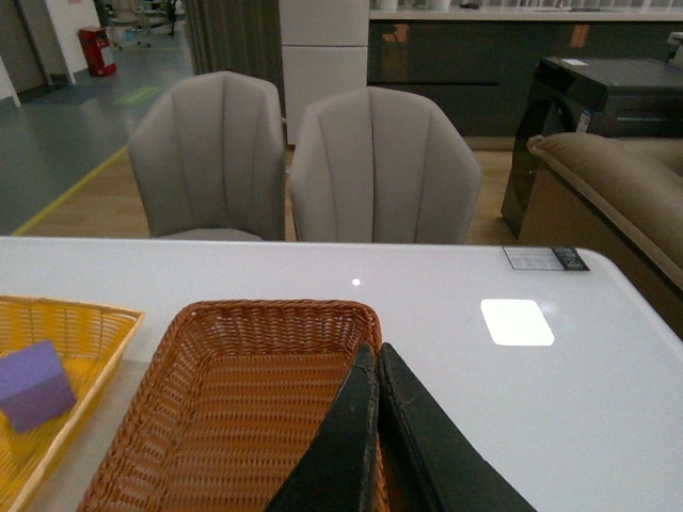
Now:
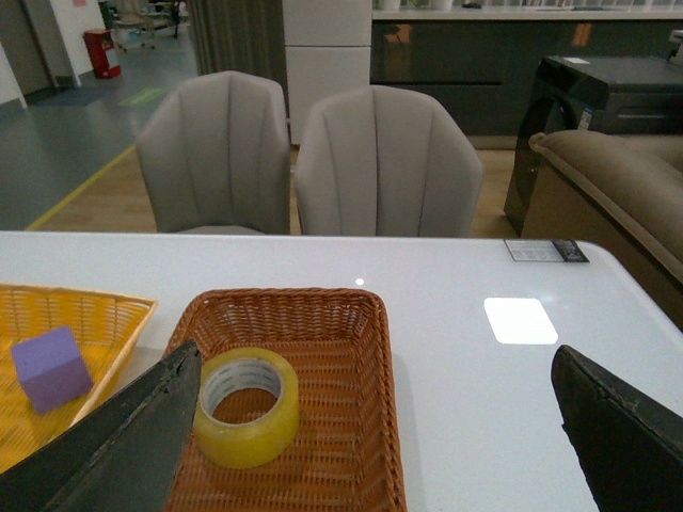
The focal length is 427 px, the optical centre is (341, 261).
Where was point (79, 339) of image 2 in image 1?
[63, 352]
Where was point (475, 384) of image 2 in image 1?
[472, 399]
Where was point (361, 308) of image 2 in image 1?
[354, 321]
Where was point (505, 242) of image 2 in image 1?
[504, 249]
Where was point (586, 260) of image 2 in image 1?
[587, 269]
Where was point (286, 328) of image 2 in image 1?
[276, 340]
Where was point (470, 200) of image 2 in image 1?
[467, 204]
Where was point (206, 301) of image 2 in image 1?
[193, 313]
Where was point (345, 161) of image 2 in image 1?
[340, 164]
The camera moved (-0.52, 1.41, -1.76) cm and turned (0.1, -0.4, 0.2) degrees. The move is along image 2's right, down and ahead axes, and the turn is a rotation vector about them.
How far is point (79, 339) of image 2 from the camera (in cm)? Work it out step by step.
Match in image 1: (63, 352)
Lens distortion: small
Without the rotation = (63, 352) rotated by (-0.1, 0.4, -0.2) degrees = (67, 353)
Shift in y = 353 - 339 = 14 px
Pixels from centre = 353 - 261 = 92 px
Depth = (focal length * move down - pixels from centre * move ahead) / shift = (427 * 1.41 - 92 * (-1.76)) / 14 = (602.07 - (-161.92)) / 14 = 763.99 / 14 = 54.6 cm
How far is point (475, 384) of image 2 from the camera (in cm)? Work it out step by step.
Match in image 1: (472, 399)
Lens distortion: small
Without the rotation = (472, 399) rotated by (-0.1, 0.4, -0.2) degrees = (476, 400)
Shift in y = 400 - 384 = 16 px
Pixels from centre = 400 - 261 = 139 px
Depth = (focal length * move down - pixels from centre * move ahead) / shift = (427 * 1.41 - 139 * (-1.76)) / 16 = (602.07 - (-244.64)) / 16 = 846.71 / 16 = 52.9 cm
